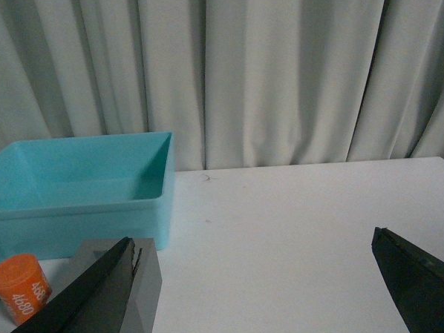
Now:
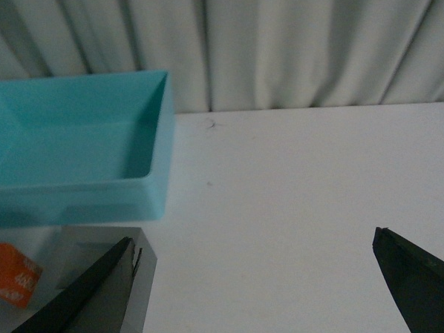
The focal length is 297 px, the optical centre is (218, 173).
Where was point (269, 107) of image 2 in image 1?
[255, 165]
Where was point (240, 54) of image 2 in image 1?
[231, 118]
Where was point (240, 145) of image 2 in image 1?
[233, 193]
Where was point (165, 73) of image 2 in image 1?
[170, 133]
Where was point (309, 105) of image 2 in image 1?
[289, 163]
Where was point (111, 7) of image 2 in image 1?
[131, 82]
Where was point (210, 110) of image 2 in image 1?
[205, 168]
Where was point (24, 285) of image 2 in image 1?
[37, 297]
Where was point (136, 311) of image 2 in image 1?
[146, 317]
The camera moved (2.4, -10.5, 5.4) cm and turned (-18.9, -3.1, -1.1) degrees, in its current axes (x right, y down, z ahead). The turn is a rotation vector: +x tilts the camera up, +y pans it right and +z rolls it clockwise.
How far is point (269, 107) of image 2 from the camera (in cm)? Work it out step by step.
In image 1: (255, 165)
Lens distortion: small
Without the rotation = (255, 165) rotated by (18.9, 3.1, 1.1) degrees = (276, 63)
Disparity in y = 63 − 107 = -44 px
Pixels from centre = 63 − 173 = -110 px
Depth = (focal length × move down − pixels from centre × move ahead) / disparity = (297 × (-10.5) − (-110) × 5.4) / (-44) = (-3118.5 − (-594)) / (-44) = -2524.5 / (-44) = 57.4 cm
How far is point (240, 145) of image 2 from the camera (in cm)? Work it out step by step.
In image 1: (233, 193)
Lens distortion: small
Without the rotation = (233, 193) rotated by (18.9, 3.1, 1.1) degrees = (251, 93)
Disparity in y = 93 − 145 = -52 px
Pixels from centre = 93 − 173 = -80 px
Depth = (focal length × move down − pixels from centre × move ahead) / disparity = (297 × (-10.5) − (-80) × 5.4) / (-52) = (-3118.5 − (-432)) / (-52) = -2686.5 / (-52) = 51.7 cm
